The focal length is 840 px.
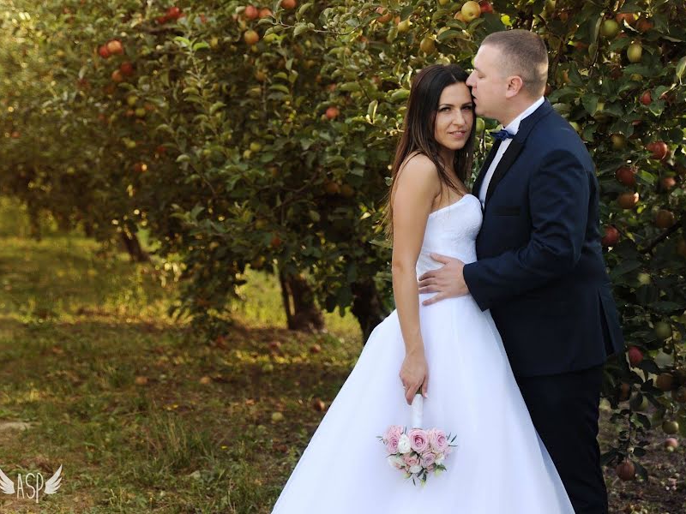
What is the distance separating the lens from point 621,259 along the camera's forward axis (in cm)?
344

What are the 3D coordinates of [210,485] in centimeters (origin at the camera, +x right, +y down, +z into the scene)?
(-65, 113, 413)

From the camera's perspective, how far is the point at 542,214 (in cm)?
249

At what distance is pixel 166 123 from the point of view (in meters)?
5.37

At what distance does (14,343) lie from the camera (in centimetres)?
738

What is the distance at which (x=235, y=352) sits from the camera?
7.51 metres

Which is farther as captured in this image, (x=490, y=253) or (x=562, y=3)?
(x=562, y=3)

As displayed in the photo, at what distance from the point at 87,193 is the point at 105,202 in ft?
9.97

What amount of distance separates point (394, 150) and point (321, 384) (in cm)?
291

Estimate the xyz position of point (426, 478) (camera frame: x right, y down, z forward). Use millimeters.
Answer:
(253, 670, 2533)

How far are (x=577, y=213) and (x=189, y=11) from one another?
334 centimetres

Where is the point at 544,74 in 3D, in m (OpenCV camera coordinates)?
(0.64, -0.58, 2.67)

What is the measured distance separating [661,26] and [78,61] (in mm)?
3968

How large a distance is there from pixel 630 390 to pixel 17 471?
2.94 metres

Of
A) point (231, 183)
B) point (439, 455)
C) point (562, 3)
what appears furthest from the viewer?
point (231, 183)

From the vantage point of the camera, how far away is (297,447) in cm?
490

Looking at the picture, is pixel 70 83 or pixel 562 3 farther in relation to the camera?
pixel 70 83

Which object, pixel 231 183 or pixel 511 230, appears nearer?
pixel 511 230

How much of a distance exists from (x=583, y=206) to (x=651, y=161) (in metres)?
1.34

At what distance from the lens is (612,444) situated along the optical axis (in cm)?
491

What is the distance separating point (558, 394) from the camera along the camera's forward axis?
268cm

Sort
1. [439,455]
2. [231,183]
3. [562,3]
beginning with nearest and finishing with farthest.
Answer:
[439,455]
[562,3]
[231,183]

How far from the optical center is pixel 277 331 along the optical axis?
8.70m
